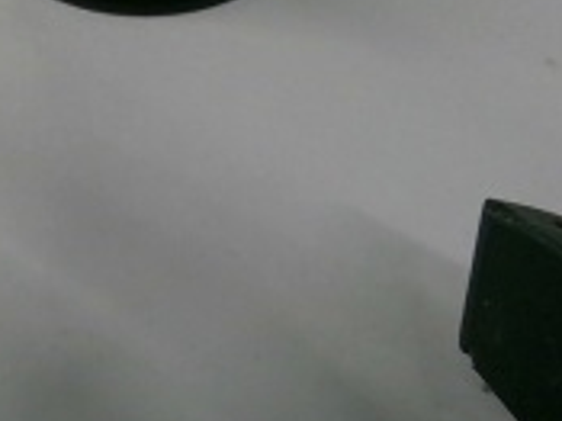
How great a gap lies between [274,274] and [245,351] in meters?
0.016

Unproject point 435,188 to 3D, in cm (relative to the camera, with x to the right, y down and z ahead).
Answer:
(2.9, -0.5, 14.5)

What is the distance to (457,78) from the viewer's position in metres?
0.159

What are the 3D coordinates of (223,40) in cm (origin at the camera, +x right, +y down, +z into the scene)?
(-1.3, -3.8, 15.4)

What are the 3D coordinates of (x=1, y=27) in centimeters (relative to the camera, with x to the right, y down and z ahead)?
(-6.2, -4.1, 14.7)

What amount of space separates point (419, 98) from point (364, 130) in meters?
0.015

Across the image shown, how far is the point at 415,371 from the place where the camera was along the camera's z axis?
12.7 cm

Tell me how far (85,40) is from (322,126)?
55 millimetres

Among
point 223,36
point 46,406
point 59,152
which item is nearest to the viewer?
point 46,406

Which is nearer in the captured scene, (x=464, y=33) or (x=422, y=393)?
(x=422, y=393)

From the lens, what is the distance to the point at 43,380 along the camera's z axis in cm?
11.4

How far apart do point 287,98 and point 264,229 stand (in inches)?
1.24

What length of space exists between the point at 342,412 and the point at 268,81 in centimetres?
6.9

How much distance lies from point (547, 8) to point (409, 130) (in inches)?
1.97

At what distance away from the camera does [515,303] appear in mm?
94

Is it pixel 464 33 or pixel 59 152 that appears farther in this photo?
pixel 464 33

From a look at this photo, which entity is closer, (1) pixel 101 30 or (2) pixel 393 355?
(2) pixel 393 355

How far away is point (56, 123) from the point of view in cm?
13.7

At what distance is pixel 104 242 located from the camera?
0.417 ft

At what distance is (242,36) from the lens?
6.12 inches

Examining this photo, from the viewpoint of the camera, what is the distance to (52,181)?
13.1 cm

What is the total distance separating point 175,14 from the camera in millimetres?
156

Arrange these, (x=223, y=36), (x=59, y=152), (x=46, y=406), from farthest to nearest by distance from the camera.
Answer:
(x=223, y=36)
(x=59, y=152)
(x=46, y=406)
